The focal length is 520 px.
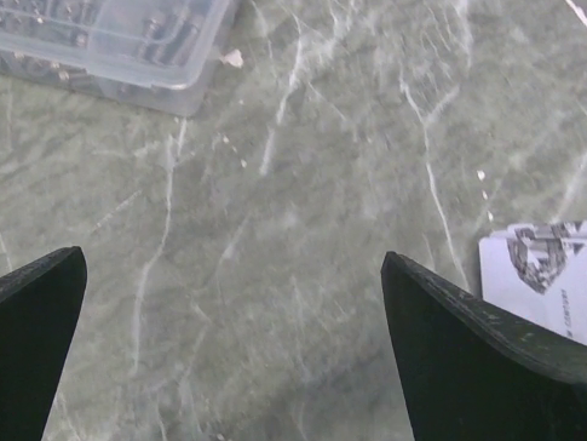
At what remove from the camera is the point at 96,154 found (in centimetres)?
24.9

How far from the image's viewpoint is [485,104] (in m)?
0.265

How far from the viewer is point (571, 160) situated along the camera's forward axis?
0.255 m

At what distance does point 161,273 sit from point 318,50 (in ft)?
0.462

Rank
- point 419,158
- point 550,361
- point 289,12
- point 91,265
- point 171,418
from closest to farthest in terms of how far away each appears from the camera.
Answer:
point 550,361, point 171,418, point 91,265, point 419,158, point 289,12

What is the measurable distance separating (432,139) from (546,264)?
0.076 m

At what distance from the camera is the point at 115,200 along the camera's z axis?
0.790 feet

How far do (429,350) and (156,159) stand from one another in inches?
6.85

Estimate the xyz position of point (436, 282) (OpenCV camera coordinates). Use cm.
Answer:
(3.2, 1.4, 12.1)

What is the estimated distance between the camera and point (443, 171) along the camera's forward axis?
25.1 centimetres

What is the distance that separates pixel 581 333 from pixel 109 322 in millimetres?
192

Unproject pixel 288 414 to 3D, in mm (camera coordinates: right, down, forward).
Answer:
(-2, 77, 211)

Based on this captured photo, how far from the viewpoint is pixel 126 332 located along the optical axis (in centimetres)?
22.0

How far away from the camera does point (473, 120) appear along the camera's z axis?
0.261 metres

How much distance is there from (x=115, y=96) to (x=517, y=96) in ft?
0.661

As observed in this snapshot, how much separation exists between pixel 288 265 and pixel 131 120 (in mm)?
108

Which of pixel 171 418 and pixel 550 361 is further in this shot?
pixel 171 418

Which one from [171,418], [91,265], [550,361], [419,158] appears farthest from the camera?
[419,158]

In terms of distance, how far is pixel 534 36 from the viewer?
0.920 feet

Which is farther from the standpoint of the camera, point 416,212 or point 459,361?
point 416,212

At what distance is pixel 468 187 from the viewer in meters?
0.248

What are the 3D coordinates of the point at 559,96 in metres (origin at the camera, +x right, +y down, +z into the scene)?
(0.132, -0.062, 0.268)

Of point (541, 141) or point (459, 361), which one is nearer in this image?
point (459, 361)
